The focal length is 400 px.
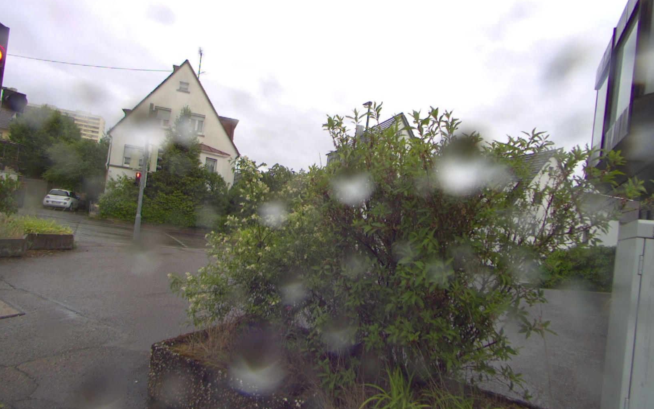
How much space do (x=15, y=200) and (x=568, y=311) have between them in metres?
11.3

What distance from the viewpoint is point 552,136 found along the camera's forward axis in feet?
8.65

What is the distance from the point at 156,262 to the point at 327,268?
6.64 metres

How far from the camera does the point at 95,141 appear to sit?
30136 millimetres

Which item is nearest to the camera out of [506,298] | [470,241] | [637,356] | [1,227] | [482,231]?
[482,231]

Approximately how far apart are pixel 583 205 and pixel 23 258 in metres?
8.35

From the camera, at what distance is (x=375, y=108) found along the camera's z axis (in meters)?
2.46

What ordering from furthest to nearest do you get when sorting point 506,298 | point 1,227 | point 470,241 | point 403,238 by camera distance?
point 1,227 > point 506,298 > point 403,238 > point 470,241

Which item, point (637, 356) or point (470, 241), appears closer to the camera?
point (470, 241)

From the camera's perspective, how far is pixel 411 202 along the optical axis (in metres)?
2.11

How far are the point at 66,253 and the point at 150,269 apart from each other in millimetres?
2211

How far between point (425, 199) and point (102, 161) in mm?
32202

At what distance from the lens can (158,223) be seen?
77.5ft

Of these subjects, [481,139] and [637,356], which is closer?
[481,139]

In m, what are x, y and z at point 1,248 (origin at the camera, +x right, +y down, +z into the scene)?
(-5.58, 0.72, 6.53)

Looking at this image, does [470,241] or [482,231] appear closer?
[482,231]

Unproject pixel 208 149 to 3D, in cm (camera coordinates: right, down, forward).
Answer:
(-823, -362, 2728)

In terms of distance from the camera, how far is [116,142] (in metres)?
25.7

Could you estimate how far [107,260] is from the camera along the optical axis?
7.91m

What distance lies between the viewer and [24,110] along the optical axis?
5486 millimetres

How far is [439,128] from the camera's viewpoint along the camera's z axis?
217 centimetres

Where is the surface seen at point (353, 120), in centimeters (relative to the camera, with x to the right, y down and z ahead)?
(17, -52, 257)

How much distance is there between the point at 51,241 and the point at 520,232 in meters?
8.86
